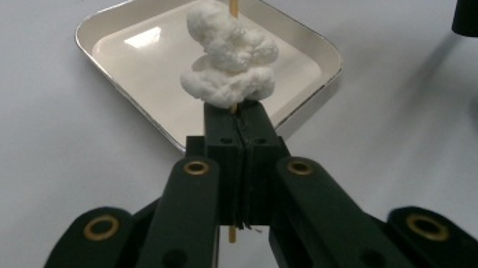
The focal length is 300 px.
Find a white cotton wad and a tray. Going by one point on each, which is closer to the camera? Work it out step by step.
White cotton wad: at (230, 77), depth ≈ 9.8 cm
Tray: at (135, 41), depth ≈ 22.6 cm
Compare the depths: 9.8 < 22.6
Closer: white cotton wad
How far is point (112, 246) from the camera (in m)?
0.053
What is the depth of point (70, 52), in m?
0.214
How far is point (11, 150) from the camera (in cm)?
15.9
